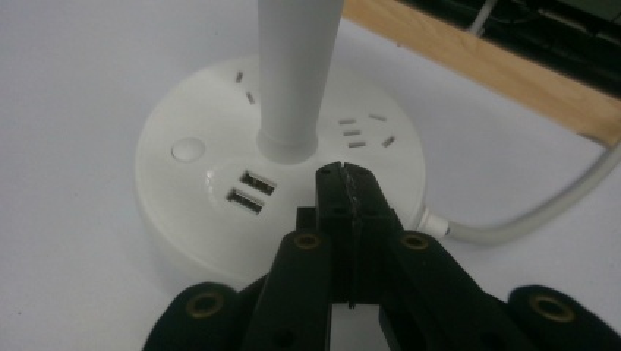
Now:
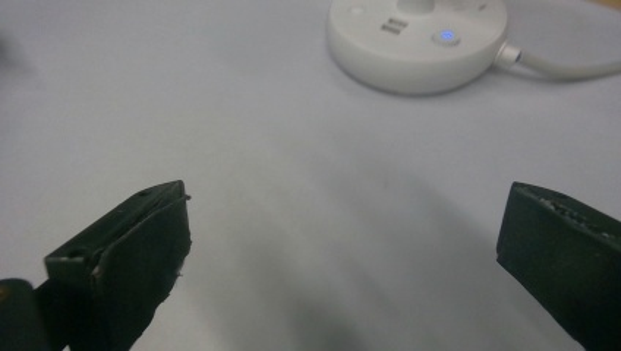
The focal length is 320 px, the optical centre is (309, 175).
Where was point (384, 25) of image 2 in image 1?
[234, 191]
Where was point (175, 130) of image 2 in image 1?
out of view
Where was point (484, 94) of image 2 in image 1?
hidden
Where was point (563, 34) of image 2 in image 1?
[482, 146]
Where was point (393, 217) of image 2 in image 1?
out of view
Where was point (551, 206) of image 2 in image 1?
on the gripper
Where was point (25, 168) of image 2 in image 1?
out of view
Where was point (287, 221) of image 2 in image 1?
out of view
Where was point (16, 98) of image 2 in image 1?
out of view
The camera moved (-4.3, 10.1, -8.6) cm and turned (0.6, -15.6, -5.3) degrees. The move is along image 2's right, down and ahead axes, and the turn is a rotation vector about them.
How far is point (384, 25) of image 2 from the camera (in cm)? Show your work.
Match in image 1: (234, 191)
Lens distortion: small
Without the rotation = (234, 191) rotated by (-0.6, 15.6, 5.3) degrees = (321, 191)
Disparity in y = 191 - 25 = 166 px
Pixels from centre = 191 - 175 = 16 px
Depth = (focal length × move down - pixels from centre × move ahead) / disparity = (320 × 10.1 - 16 × (-8.6)) / 166 = (3232 - (-137.6)) / 166 = 3369.6 / 166 = 20.3 cm
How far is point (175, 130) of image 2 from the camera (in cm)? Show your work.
Match in image 1: out of view, so can't triangulate
Estimated depth ≈ 20.2 cm
